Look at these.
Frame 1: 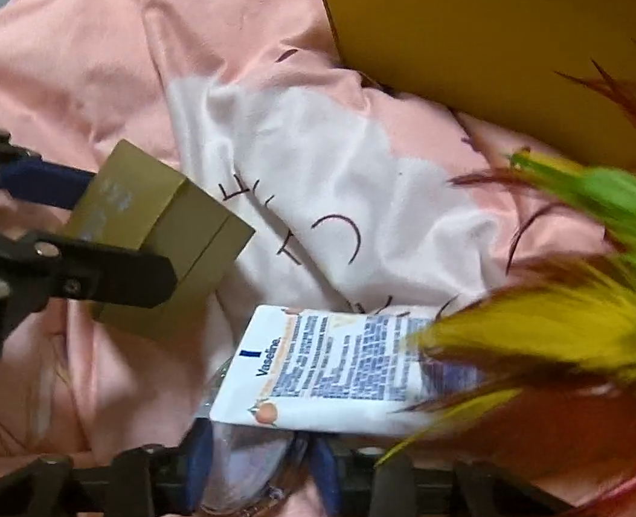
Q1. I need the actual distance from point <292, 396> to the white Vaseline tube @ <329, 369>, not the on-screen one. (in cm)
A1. 1.3

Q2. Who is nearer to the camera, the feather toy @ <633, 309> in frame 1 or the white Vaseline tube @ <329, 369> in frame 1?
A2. feather toy

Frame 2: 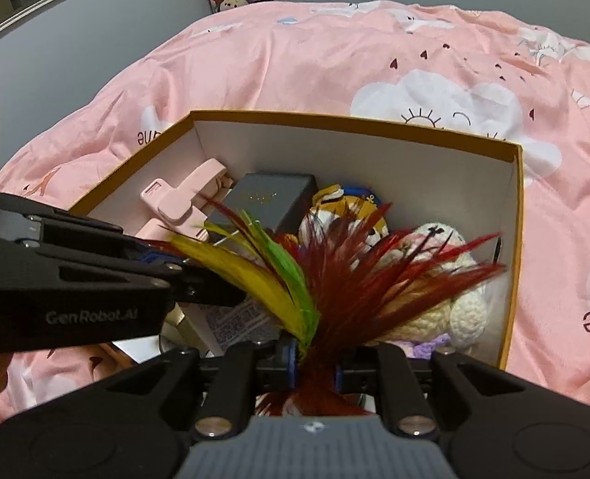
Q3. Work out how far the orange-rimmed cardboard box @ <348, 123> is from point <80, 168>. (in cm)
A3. 35.6

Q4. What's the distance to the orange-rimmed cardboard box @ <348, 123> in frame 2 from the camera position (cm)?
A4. 23.6

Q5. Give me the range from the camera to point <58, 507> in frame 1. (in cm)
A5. 5.9

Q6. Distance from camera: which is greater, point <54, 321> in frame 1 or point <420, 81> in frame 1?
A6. point <420, 81> in frame 1

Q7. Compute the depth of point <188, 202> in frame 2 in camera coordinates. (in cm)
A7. 29.0

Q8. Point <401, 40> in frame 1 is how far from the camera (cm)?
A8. 19.7

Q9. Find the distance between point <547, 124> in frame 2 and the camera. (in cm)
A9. 30.6

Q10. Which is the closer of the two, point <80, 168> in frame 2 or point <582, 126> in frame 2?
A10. point <582, 126> in frame 2

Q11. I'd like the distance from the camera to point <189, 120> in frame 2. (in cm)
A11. 31.3

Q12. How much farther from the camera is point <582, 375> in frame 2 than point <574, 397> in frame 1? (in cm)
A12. 8.2

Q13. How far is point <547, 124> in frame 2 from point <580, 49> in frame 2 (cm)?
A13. 48.9

